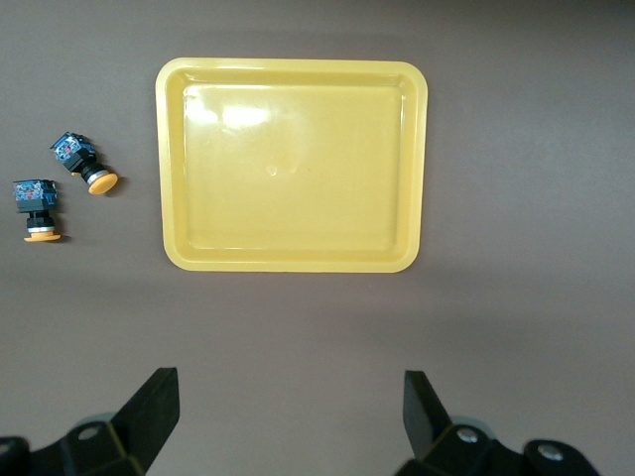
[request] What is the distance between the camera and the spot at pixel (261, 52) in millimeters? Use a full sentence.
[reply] The camera sees the spot at pixel (261, 52) at a depth of 487 mm.
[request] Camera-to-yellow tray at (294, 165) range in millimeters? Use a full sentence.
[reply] The yellow tray at (294, 165) appears at a camera distance of 511 mm.
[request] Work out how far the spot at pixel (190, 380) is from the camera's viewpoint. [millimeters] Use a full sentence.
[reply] Looking through the camera, the spot at pixel (190, 380) is about 559 mm away.
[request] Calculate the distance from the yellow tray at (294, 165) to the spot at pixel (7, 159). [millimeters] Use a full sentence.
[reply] The distance of the yellow tray at (294, 165) from the spot at pixel (7, 159) is about 382 mm.
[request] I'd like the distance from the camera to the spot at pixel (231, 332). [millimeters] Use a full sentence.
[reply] In camera coordinates, the spot at pixel (231, 332) has a depth of 548 mm.
